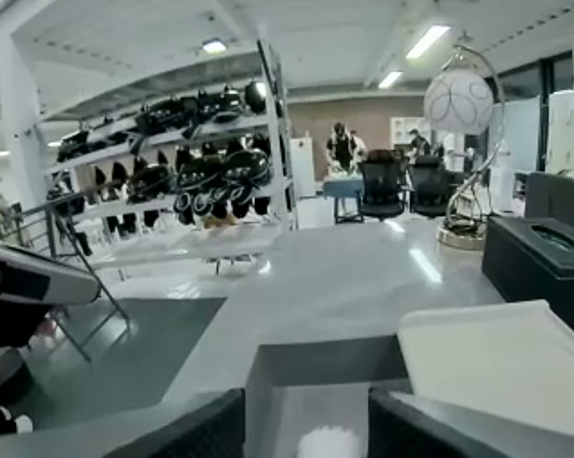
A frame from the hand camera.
From the camera, how far is point column 437, row 325? Answer in millimetres.
about 185 mm
I want to know how far point column 275, row 300 is from the camera. Answer in millimetres.
about 401 mm
What's the extra depth of point column 183, row 73 beyond point column 535, row 374? Answer in millimetres.
about 1479 mm
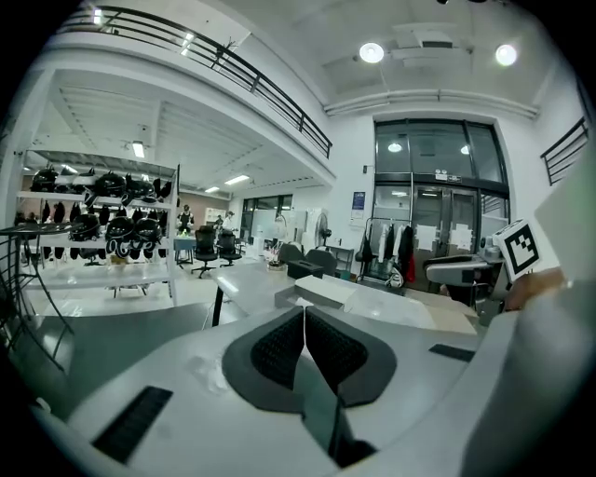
From the camera, how far is point column 309, row 147? Answer in millimetres.
about 2426 mm
I want to know how far point column 269, row 266 is from the camera. Answer in millimetres.
about 993 mm
What's the extra depth of point column 319, row 110 beyond point column 246, row 139? Answer in millimetres.
about 947 mm
